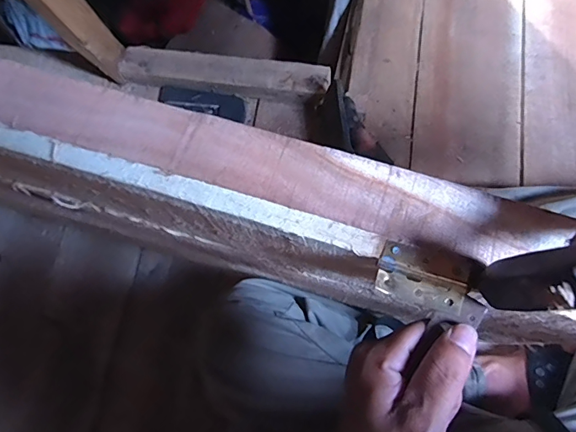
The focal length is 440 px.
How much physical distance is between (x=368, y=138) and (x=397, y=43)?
228 millimetres

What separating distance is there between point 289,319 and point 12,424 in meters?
0.477

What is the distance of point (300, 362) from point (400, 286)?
9.55 inches

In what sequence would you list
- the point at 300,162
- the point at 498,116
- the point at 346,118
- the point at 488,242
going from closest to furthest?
the point at 488,242 → the point at 300,162 → the point at 346,118 → the point at 498,116

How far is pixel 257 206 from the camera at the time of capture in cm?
26.9

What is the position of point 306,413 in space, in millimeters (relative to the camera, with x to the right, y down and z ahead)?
(20, 198, 438)

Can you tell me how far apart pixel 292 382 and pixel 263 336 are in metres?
0.054

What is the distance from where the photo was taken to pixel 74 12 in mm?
651

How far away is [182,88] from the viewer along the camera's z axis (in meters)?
0.778

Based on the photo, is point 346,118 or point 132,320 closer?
point 346,118

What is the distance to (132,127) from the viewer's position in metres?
0.293

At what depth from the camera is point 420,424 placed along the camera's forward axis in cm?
20.3

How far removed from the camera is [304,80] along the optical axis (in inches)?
27.96

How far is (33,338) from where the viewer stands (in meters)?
0.700

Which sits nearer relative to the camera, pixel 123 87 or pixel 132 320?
pixel 132 320

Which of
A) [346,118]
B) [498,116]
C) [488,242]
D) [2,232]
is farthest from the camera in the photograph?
[2,232]

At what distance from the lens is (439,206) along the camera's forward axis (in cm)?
25.6

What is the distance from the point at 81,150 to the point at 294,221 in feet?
0.472

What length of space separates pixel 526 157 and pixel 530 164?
12 millimetres

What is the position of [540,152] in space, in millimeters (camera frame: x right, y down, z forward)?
(407, -102, 656)

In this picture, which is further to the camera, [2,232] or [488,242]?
[2,232]

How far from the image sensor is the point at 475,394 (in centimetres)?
52.0

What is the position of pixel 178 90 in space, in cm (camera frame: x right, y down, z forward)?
(-18.5, -21.7, 77.9)
